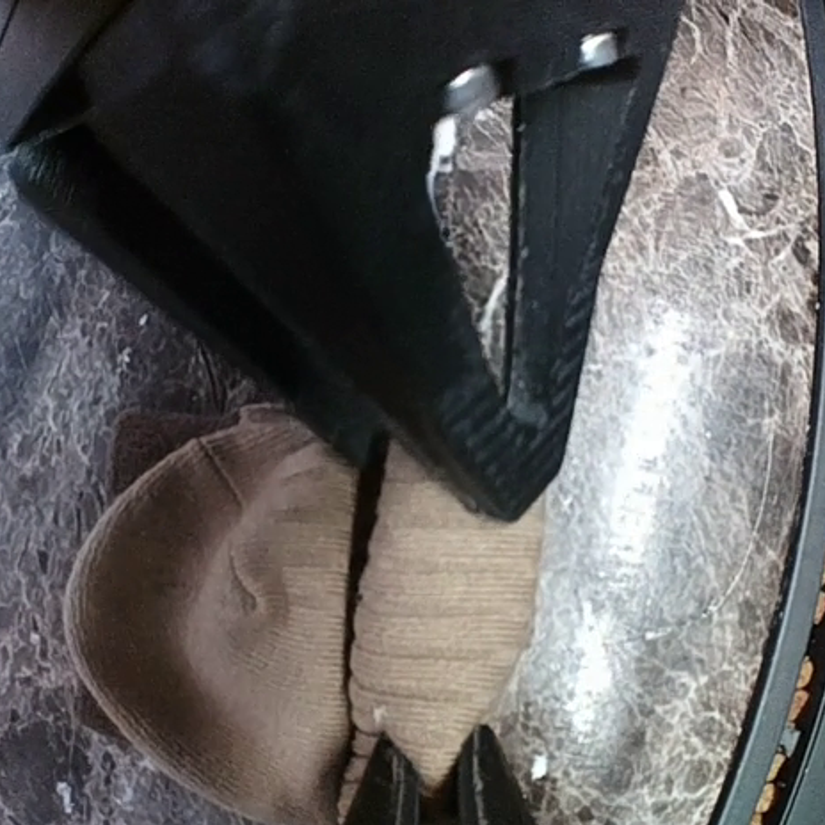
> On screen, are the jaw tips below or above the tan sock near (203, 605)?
Below.
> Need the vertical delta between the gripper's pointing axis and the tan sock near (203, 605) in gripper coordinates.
1.2 cm up.
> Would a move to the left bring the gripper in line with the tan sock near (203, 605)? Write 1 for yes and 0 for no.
1
